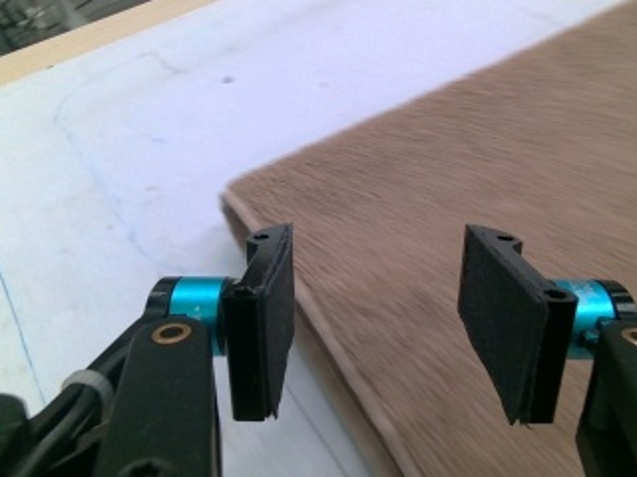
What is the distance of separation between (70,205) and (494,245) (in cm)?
19.7

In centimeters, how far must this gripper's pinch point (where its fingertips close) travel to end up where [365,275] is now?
5.7

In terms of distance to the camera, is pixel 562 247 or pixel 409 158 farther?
pixel 409 158

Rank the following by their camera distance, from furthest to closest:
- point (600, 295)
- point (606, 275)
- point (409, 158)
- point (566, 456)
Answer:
1. point (409, 158)
2. point (606, 275)
3. point (566, 456)
4. point (600, 295)

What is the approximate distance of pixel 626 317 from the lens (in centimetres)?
7.4

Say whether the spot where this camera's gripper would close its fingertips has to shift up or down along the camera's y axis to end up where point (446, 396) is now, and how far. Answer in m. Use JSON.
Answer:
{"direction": "down", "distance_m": 0.045}

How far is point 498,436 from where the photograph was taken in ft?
0.439

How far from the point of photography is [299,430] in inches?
5.56

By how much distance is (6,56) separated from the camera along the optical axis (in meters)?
0.304

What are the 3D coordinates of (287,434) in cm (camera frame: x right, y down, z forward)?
(-1.0, 6.4, 14.1)

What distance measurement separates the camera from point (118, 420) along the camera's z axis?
54 millimetres

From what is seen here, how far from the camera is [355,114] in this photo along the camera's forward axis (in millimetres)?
231

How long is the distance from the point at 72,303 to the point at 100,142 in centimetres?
9.8

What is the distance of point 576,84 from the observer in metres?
0.225

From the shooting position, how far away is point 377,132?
0.711ft

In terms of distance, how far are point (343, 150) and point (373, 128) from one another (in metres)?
0.022

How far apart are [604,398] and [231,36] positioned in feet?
0.955

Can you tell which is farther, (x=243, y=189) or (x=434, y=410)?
(x=243, y=189)

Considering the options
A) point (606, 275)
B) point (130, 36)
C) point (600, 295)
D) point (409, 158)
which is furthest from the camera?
point (130, 36)

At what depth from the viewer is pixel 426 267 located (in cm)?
17.0

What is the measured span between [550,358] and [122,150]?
22.3 cm

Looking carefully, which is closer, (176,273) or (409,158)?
(176,273)

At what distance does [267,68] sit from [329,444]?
0.212 m

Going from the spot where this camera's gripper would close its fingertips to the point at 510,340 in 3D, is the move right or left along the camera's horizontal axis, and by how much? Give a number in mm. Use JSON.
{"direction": "right", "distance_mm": 21}

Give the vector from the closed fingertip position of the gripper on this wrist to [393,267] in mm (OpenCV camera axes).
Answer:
(15, 4, 58)

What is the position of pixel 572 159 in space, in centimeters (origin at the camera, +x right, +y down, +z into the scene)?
(11.8, -3.7, 19.5)

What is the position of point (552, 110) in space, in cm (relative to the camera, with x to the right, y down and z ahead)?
(12.0, -6.6, 21.5)
